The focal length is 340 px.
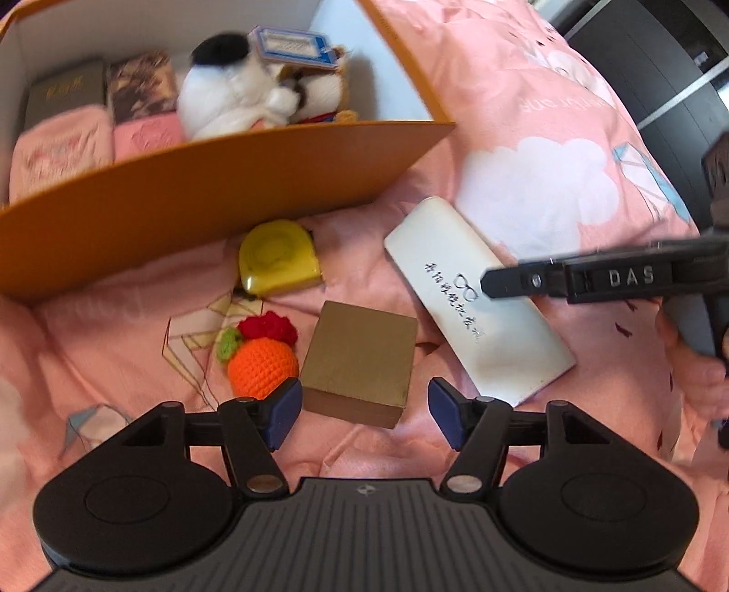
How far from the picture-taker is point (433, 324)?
23.7 centimetres

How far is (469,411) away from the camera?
0.328 ft

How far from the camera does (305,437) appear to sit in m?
0.193

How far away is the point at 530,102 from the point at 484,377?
254 mm

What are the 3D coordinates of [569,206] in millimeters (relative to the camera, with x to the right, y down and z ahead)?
(155, -76, 221)

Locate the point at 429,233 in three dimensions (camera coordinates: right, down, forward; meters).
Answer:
(0.044, -0.051, 0.233)

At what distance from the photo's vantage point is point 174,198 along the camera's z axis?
0.137 metres

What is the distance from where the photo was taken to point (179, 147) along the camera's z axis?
105 mm

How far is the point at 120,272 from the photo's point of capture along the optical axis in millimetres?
175

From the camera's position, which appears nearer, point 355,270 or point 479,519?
point 479,519

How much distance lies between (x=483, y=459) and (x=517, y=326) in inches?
5.46

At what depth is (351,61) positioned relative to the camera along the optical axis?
0.765 ft

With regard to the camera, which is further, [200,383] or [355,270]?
[355,270]

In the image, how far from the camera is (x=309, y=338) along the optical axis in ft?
0.702

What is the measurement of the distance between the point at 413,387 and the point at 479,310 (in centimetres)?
6.5

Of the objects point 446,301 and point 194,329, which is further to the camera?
point 446,301

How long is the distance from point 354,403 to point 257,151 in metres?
0.133

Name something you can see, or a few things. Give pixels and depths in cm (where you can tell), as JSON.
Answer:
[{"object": "orange box", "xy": [205, 191], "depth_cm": 14.6}, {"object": "orange crochet fruit", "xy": [262, 364], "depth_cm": 16.8}, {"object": "small gold box", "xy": [360, 362], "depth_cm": 18.0}, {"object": "white glasses case", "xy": [474, 296]}, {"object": "blue tag", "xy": [292, 46], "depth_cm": 17.3}, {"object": "yellow tape measure", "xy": [278, 257], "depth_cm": 21.3}]
